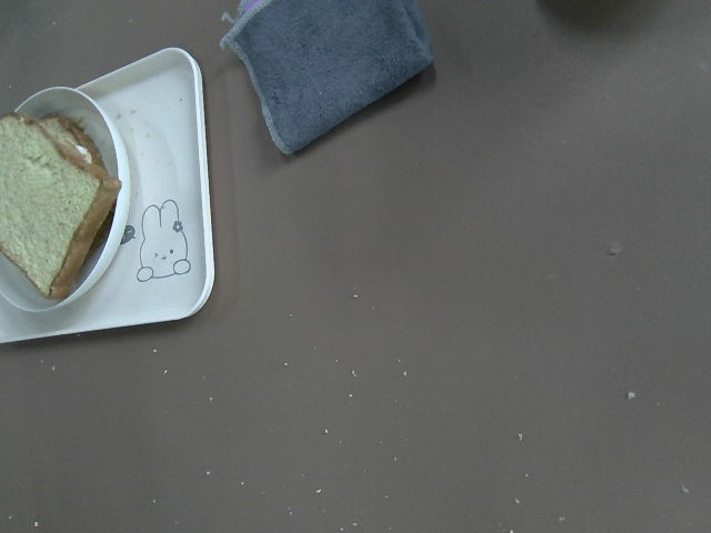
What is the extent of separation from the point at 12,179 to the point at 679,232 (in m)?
0.489

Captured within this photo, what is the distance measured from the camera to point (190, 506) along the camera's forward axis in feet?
1.297

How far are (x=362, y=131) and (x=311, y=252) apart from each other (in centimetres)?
9.1

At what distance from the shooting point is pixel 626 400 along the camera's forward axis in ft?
0.886

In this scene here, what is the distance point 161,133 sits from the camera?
0.437 metres

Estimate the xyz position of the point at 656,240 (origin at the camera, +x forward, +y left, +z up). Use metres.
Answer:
(0.269, -0.157, 0.013)

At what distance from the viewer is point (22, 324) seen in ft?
1.650

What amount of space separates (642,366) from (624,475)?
5.8cm

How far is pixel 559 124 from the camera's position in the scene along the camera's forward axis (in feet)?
0.966

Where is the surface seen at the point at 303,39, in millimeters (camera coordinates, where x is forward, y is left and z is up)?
(368, 38, 162)

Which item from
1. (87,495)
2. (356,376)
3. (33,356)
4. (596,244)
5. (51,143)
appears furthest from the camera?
(33,356)

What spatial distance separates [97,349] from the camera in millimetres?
455

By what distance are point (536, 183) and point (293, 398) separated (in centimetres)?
21.4

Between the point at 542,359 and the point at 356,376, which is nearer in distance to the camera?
the point at 542,359

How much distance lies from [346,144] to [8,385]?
425mm

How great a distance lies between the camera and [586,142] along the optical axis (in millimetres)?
288

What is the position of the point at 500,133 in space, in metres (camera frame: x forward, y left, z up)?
(0.309, -0.086, 0.079)

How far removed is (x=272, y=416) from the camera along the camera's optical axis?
36.8 cm

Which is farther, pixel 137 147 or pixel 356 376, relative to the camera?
pixel 137 147

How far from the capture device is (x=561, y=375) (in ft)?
0.934

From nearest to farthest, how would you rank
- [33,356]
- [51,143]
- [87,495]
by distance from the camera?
[51,143], [87,495], [33,356]

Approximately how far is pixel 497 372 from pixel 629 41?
0.199 m

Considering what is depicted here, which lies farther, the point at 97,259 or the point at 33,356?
the point at 33,356
